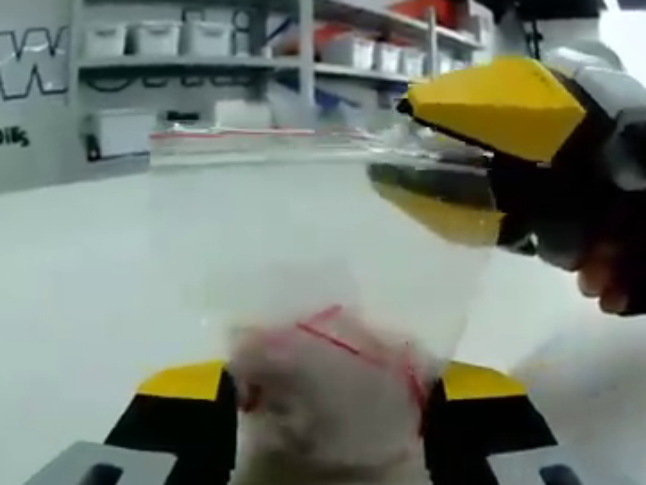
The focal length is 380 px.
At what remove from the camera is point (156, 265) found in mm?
330

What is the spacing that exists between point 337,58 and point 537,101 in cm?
307.5

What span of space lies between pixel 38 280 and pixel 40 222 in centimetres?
26.7

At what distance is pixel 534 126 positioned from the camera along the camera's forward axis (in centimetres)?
8.0

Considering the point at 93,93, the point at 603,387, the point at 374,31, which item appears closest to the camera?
the point at 603,387

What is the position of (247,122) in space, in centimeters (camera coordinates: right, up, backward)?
(-49.7, 77.7, -235.7)

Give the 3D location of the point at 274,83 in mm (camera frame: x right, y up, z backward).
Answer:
(-388, 1248, -2782)

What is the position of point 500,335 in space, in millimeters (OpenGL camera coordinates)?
(107, -59, -209)

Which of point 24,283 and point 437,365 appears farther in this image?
point 24,283

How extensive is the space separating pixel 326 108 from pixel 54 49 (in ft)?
7.358

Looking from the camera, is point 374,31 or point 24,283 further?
point 374,31

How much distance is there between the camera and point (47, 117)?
1.841m

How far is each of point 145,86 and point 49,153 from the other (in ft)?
2.683

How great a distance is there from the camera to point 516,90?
0.078 m

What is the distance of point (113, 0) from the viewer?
1879mm

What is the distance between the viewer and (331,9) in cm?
261.9

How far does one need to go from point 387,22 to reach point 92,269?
3441 millimetres

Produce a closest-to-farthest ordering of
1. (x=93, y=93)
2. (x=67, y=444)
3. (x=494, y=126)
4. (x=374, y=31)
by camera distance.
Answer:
(x=494, y=126) < (x=67, y=444) < (x=93, y=93) < (x=374, y=31)

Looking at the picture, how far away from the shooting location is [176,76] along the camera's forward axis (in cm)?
233.7

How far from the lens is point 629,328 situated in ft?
0.612

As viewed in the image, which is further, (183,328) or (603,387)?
(183,328)

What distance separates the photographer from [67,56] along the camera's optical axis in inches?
71.44

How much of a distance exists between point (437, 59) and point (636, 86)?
3952 millimetres
